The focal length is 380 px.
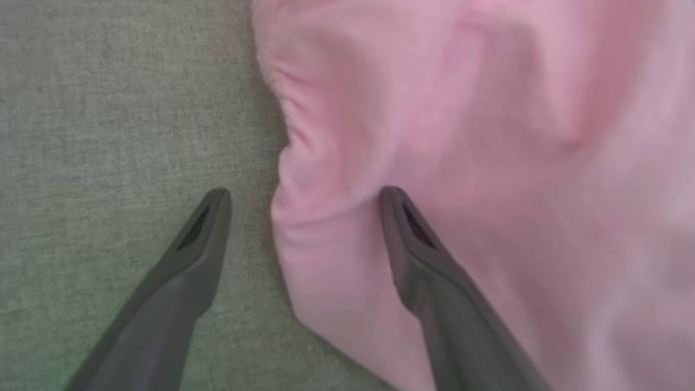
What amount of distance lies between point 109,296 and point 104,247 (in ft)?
0.040

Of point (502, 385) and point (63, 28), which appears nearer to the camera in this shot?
point (502, 385)

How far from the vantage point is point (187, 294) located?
0.244ft

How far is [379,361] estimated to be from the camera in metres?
0.101

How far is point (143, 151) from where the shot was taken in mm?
99

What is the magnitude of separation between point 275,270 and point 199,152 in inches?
1.58

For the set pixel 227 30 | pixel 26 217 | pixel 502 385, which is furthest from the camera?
pixel 227 30

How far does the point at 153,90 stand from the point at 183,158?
0.024 meters

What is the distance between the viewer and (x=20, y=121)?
0.293 feet

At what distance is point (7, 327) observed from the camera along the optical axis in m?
0.077

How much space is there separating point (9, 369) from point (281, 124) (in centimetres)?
9.3

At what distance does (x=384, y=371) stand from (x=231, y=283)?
0.149 ft

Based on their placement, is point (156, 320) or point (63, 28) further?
point (63, 28)

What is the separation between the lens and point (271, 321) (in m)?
0.099

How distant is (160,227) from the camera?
95mm

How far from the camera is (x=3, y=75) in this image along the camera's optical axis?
0.298 ft

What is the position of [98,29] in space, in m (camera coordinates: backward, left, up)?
(-0.104, 0.077, 0.052)

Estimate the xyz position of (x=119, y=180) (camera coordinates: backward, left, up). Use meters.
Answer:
(-0.095, 0.062, 0.004)

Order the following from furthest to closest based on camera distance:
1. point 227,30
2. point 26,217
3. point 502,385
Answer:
1. point 227,30
2. point 26,217
3. point 502,385

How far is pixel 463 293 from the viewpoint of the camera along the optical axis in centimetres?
7.7

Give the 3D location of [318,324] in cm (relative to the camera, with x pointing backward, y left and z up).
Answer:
(-10.1, 0.8, -3.4)

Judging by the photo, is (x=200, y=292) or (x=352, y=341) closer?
(x=200, y=292)

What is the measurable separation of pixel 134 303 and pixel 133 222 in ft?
0.107
